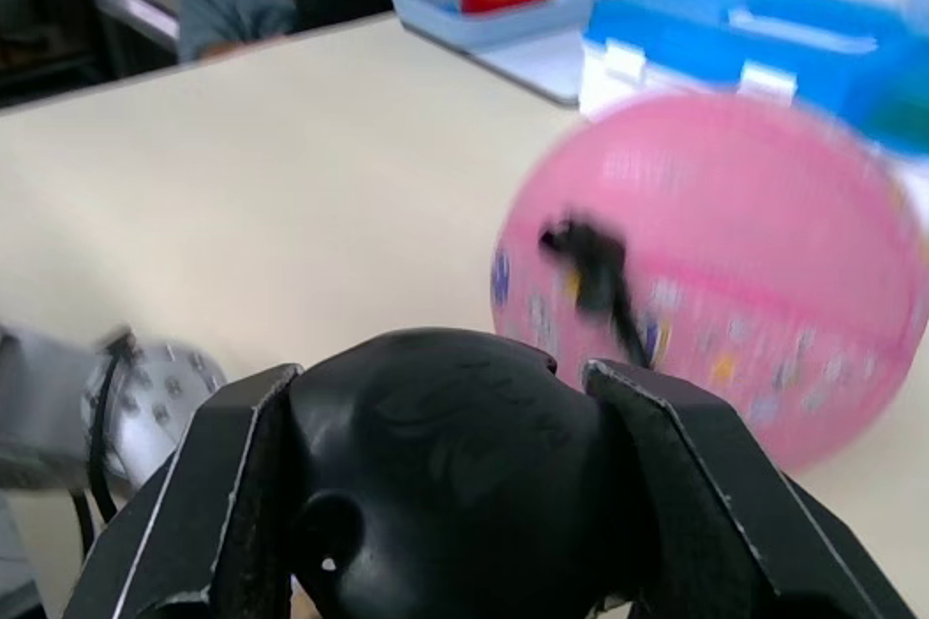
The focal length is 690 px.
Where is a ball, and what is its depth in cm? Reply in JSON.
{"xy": [778, 268], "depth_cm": 23.2}
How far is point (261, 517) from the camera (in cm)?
7.3
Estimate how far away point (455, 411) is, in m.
0.078
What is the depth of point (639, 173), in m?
0.253
